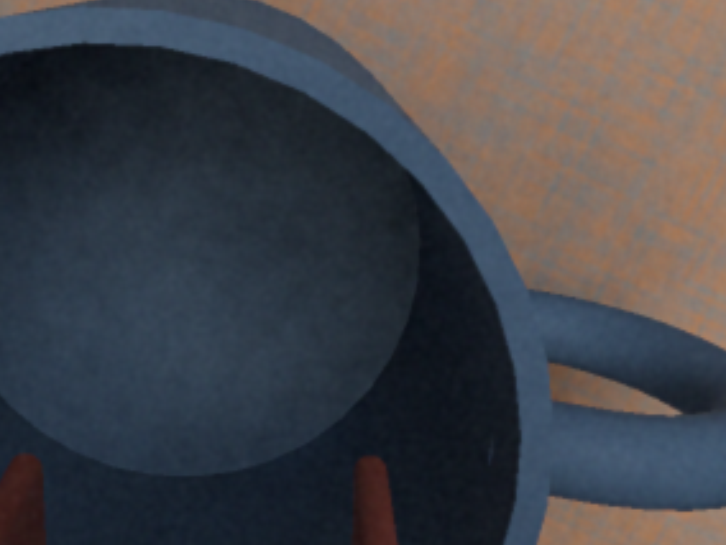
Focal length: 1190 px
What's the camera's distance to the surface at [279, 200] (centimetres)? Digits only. 18
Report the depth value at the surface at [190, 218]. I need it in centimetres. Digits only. 18
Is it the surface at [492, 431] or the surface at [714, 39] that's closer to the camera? surface at [492, 431]
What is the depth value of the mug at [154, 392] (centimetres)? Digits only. 19
